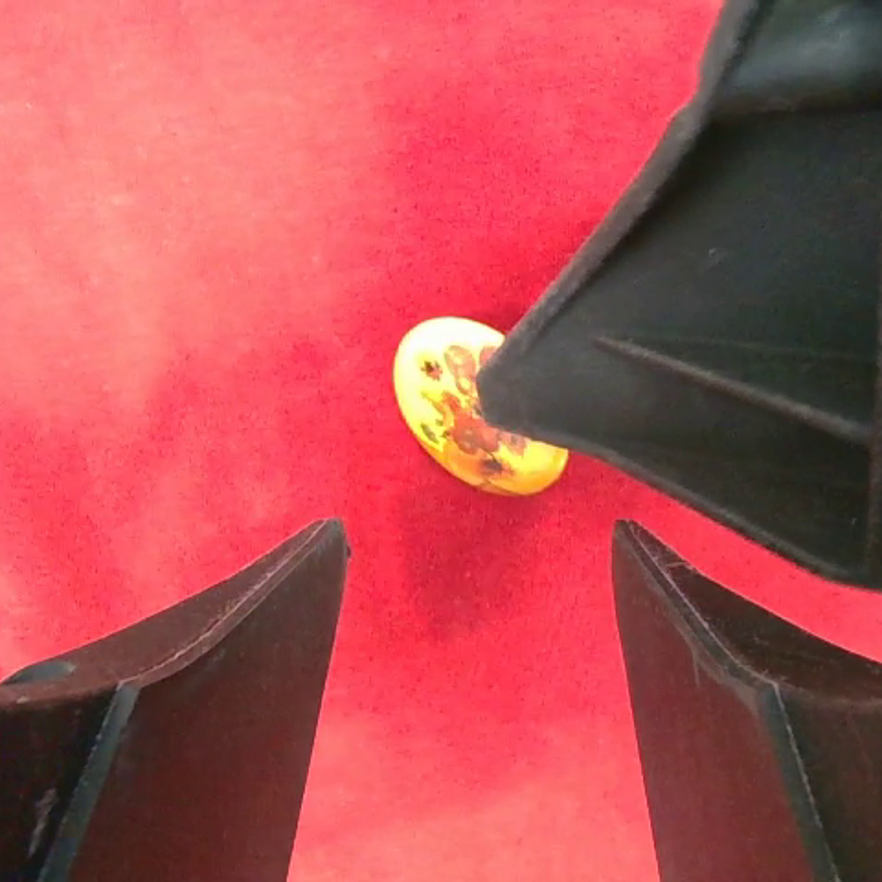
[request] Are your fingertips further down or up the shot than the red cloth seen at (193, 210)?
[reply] down
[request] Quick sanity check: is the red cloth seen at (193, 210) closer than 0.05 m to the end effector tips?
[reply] no
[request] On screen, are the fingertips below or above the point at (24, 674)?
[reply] above
